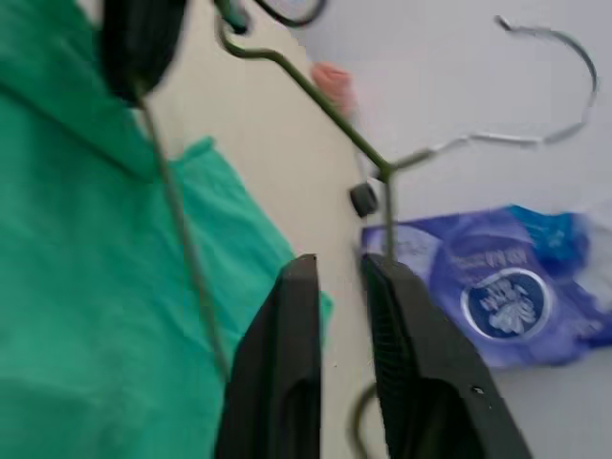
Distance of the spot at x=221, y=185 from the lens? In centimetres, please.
32.9 cm
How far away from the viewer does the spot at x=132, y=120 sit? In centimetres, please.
24.8 cm
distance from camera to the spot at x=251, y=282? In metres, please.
0.314 m
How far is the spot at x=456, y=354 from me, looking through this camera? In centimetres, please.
6.5 cm
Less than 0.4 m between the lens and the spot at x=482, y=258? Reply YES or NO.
NO
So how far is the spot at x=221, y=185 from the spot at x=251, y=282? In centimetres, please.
8.9 cm
